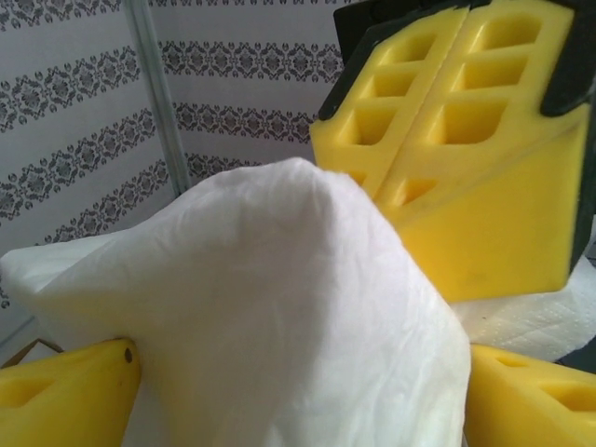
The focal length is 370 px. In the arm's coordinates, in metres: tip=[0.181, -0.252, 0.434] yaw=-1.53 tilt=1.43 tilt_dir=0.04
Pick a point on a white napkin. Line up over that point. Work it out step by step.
White napkin: pixel (279, 307)
Where the gripper would land: (294, 360)
Error right in the image: about -0.001 m
Error up in the image: about -0.014 m (as if seen from straight overhead; perspective puts the point's pixel above the landing spot)
Image right, in the arm's axes = (cos(yaw), sin(yaw)) = (cos(-1.53), sin(-1.53)) = (0.041, -0.999)
Image up, in the arm's axes = (-sin(yaw), cos(yaw)) = (0.999, 0.041)
Move = error right * image right + error up * image up = -0.001 * (0.041, -0.999) + (-0.014) * (0.999, 0.041) = (-0.014, 0.000) m
Target = tip + move = (0.181, -0.252) + (-0.014, 0.000) = (0.167, -0.252) m
Length of the move = sqrt((-0.014)^2 + 0.000^2) = 0.014 m
Lined up before moving (within 0.02 m)? 0.014 < 0.02, so yes
